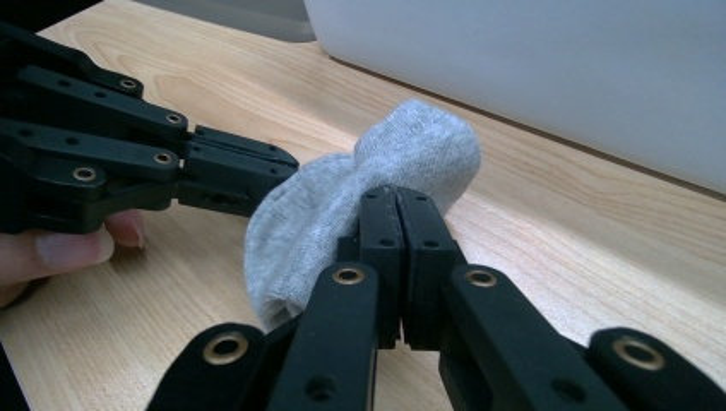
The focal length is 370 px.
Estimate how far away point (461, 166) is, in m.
0.10
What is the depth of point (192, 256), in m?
0.16
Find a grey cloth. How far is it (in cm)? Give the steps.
Location: (416, 153)
Edge pixels: (247, 277), (467, 125)
Span in the image = √((467 − 247)² + (277 − 125)²) = 267 px
Physical span ≈ 7.1 cm
Distance from the camera = focal length × physical span / span in the image = 370 × 7.1 / 267 = 9.8 cm
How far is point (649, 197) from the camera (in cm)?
14.2
